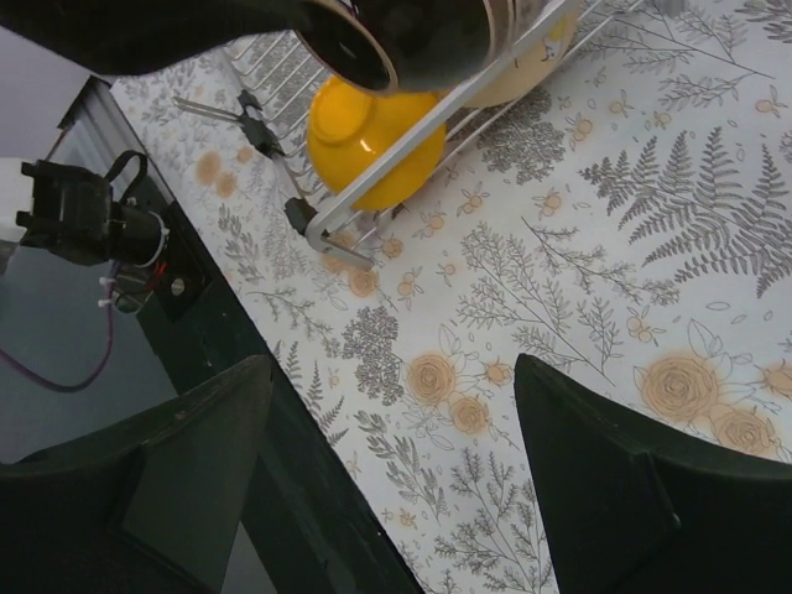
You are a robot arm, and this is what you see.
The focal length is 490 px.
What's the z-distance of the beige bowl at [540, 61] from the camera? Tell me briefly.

About 12.4 in from the camera.

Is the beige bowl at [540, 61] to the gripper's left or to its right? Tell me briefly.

Looks like right.

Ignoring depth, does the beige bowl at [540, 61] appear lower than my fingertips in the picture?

No.

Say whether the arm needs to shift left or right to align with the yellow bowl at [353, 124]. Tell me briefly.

For the yellow bowl at [353, 124], it's left.

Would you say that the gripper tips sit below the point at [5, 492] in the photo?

No.

